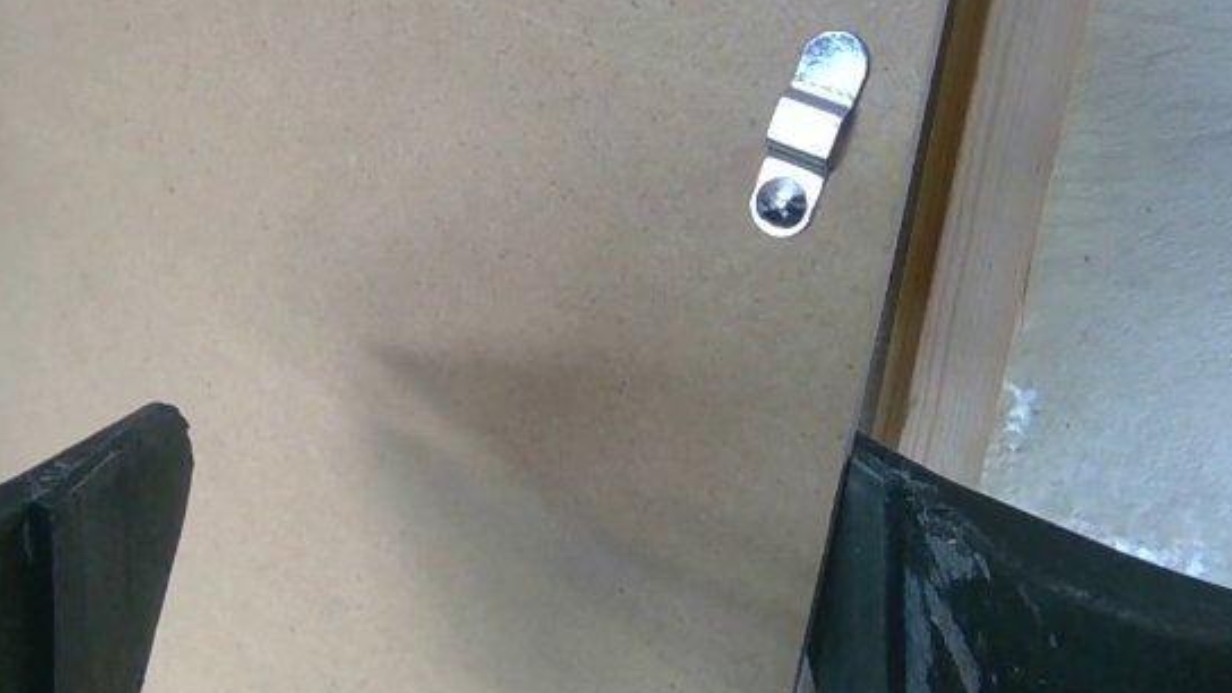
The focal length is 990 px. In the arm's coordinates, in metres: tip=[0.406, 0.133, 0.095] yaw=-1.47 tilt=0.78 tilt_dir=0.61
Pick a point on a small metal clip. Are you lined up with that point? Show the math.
Small metal clip: pixel (818, 100)
Going straight down, the gripper lands at: (636, 313)
Error right in the picture ≈ 0.036 m
Error up in the picture ≈ 0.047 m
Picture right, in the arm's axes = (cos(yaw), sin(yaw)) = (cos(-1.47), sin(-1.47)) = (0.101, -0.995)
Picture up, in the arm's axes = (-sin(yaw), cos(yaw)) = (0.995, 0.101)
Move = error right × picture right + error up × picture up = 0.036 × (0.101, -0.995) + 0.047 × (0.995, 0.101) = (0.050, -0.031) m
Target = tip + move = (0.406, 0.133) + (0.050, -0.031) = (0.456, 0.102) m
Distance to move = √(0.050² + (-0.031)²) = 0.059 m
Lined up (within 0.02 m)? 0.059 ≥ 0.02, so no
